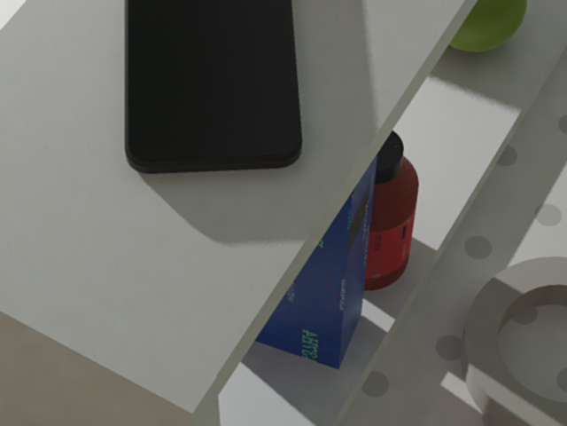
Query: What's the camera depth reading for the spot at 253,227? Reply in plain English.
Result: 61.2 centimetres.
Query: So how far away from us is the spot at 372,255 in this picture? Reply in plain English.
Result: That's 84.7 centimetres.
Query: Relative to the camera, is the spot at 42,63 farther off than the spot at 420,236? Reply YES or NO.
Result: NO
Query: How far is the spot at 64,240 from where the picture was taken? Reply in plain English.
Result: Approximately 60.8 centimetres.
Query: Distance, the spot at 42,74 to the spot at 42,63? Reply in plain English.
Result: I get 0.6 centimetres.
